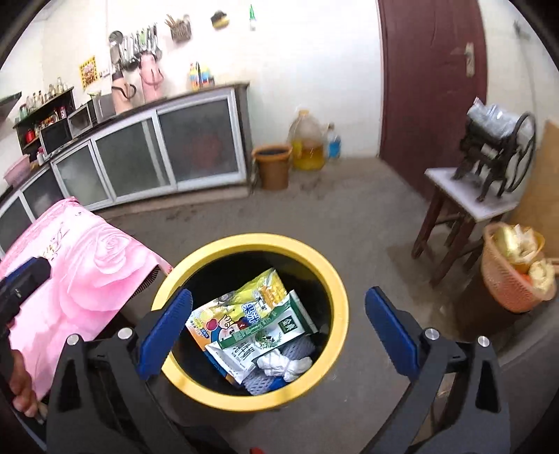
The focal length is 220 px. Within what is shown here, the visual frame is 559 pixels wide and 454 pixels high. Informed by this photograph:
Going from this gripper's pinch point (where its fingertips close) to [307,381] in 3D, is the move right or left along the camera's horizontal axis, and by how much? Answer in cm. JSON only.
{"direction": "right", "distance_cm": 2.8}

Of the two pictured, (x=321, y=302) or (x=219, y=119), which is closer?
(x=321, y=302)

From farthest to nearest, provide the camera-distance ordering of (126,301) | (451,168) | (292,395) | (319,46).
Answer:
(319,46), (451,168), (126,301), (292,395)

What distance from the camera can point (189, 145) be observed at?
117.6 cm

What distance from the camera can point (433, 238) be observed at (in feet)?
3.17

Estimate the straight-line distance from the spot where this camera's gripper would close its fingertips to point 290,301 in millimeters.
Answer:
225

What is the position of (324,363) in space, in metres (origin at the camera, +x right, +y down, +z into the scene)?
(0.049, 0.147, 0.195)

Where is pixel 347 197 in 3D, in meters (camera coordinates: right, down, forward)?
(0.442, -0.190, 1.333)

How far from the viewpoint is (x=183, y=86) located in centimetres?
133.9

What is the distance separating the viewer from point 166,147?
115.7 centimetres

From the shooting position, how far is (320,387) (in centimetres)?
51.9

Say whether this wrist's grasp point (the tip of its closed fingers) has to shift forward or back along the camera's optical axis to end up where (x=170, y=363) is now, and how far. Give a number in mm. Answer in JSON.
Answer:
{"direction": "forward", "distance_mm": 66}

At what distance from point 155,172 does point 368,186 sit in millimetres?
1487

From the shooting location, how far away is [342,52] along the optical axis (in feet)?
4.14

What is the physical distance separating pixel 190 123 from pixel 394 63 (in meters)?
1.57

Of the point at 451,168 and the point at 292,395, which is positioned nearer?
the point at 292,395

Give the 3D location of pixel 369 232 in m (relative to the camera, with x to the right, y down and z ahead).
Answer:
(0.473, 0.027, 1.064)

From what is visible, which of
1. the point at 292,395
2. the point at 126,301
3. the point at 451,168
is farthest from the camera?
the point at 451,168

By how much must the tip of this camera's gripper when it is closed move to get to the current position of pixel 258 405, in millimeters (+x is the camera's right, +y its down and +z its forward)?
(-22, 143, 31)

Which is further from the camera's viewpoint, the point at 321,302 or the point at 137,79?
the point at 137,79

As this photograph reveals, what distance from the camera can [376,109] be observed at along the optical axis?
62.10 inches

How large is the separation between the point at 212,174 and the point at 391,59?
1.67 m

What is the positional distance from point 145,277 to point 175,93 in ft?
5.69

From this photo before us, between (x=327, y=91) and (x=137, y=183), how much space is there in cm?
163.7

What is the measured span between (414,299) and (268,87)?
5.582ft

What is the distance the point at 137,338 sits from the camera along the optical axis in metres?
0.06

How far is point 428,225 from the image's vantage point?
2.514ft
